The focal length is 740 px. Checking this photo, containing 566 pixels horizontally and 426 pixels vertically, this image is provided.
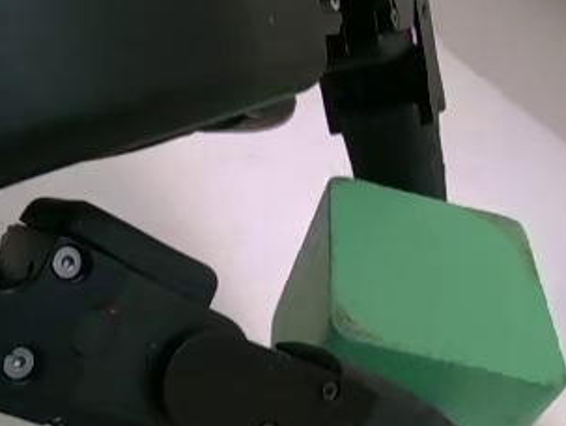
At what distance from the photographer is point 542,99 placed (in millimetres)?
608

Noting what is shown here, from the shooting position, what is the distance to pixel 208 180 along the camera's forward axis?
0.335m

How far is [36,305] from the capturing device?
0.080 metres

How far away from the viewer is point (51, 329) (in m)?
0.081

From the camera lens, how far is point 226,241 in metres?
0.311

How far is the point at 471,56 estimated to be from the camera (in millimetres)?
599

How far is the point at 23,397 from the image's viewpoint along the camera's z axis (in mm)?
80

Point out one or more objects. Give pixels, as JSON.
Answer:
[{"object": "green block", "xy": [424, 318]}]
